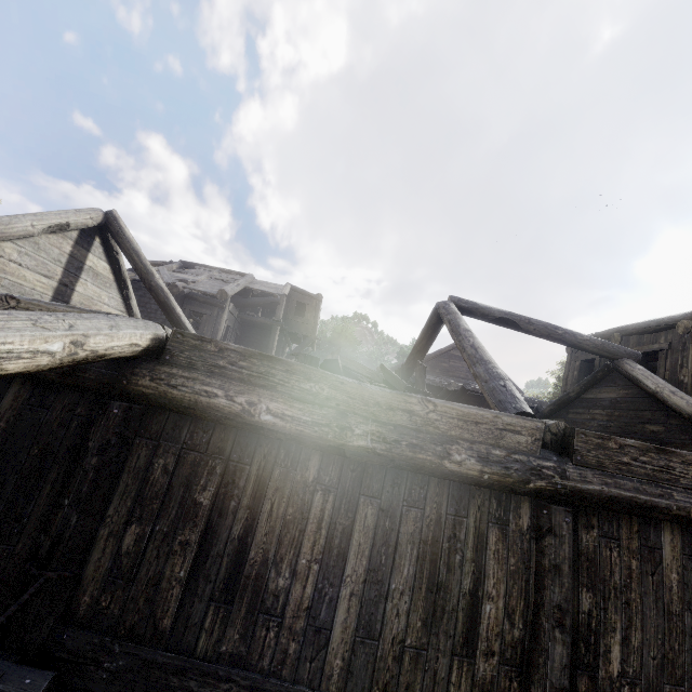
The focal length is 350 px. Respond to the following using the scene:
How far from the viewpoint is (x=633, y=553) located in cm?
377

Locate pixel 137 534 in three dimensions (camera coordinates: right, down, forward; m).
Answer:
(-1.99, 1.81, 3.31)

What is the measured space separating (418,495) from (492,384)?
2293 mm

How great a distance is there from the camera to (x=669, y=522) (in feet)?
12.7

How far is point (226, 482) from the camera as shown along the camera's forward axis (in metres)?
3.54

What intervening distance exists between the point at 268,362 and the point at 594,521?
13.1ft

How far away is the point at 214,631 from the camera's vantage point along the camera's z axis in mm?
3234

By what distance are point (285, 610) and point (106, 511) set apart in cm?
197

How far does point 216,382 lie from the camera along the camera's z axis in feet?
12.0

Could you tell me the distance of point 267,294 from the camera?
25.1 m

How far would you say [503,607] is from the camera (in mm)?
3504

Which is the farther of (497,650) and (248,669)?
(497,650)

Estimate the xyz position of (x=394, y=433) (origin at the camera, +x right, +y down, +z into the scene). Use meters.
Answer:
(0.52, 0.94, 3.74)

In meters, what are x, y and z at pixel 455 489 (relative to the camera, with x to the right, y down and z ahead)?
(1.19, 1.56, 3.77)

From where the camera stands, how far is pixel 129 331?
3176 millimetres

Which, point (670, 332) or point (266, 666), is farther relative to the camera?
point (670, 332)

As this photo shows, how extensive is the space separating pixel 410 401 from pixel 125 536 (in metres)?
3.12

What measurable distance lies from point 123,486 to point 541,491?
4.33 m

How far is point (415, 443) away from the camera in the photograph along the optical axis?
3.71m

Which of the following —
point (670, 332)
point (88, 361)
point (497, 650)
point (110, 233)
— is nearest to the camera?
point (88, 361)

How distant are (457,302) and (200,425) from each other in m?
7.40

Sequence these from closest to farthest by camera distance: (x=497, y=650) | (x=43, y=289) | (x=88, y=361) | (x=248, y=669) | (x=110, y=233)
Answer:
(x=88, y=361)
(x=248, y=669)
(x=497, y=650)
(x=43, y=289)
(x=110, y=233)
